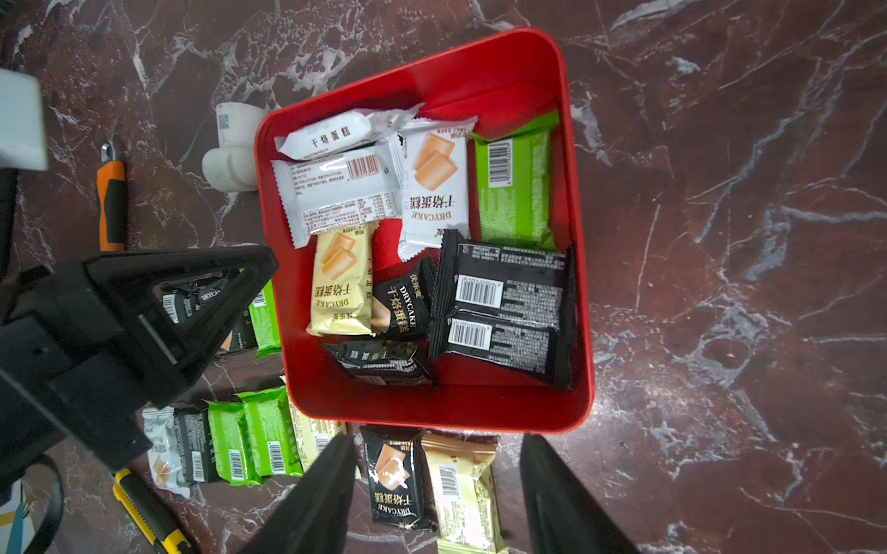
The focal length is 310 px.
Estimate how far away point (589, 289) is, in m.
0.199
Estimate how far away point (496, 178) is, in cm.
19.5
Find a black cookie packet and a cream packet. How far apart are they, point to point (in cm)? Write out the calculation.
Black cookie packet: at (503, 310), depth ~ 18.6 cm
Cream packet: at (432, 141), depth ~ 20.6 cm
Gap across the image ~ 11.1 cm
Depth gap = 20.6 - 18.6 = 2.0 cm
Straight-line distance = sqrt(gap across the image**2 + depth gap**2) = sqrt(11.1**2 + 2.0**2) = 11.3 cm
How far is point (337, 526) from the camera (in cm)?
8.2
